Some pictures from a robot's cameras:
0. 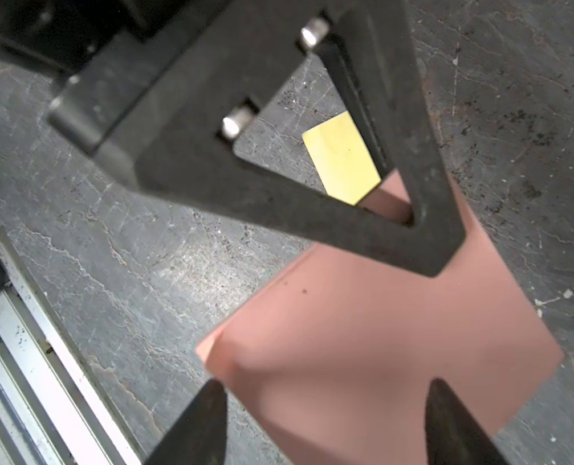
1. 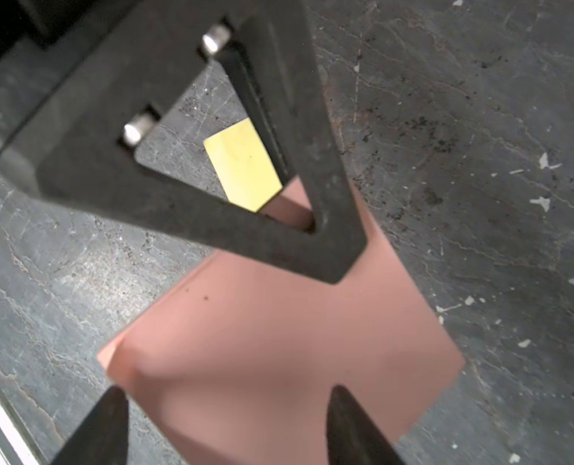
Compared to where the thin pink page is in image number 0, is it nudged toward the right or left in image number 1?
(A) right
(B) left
B
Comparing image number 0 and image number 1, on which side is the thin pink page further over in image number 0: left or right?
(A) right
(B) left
A
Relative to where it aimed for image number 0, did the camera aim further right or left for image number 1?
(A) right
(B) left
A
